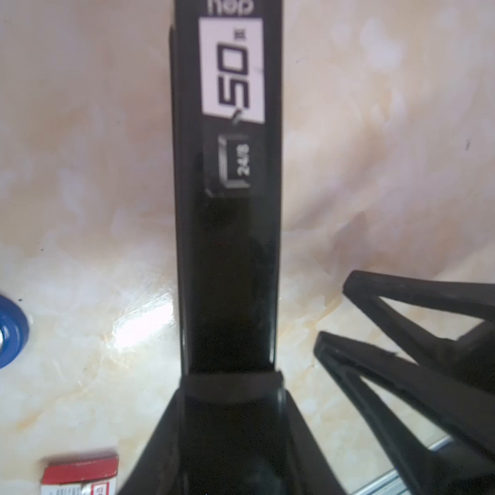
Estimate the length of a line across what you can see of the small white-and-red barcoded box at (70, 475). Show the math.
True span ≈ 3.9 cm
Edges: (43, 475), (116, 475)
Apparent span = 116 − 43 = 73 px
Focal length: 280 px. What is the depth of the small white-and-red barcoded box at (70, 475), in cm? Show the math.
Depth = focal length × true span ÷ apparent span = 280 × 3.9 ÷ 73 = 15.0 cm
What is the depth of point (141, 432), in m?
0.170
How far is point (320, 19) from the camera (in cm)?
12.0
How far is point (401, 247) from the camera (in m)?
0.174
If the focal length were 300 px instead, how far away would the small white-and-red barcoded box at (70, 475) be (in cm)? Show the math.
Depth = focal length × true span ÷ apparent span = 300 × 3.9 ÷ 73 = 16.0 cm
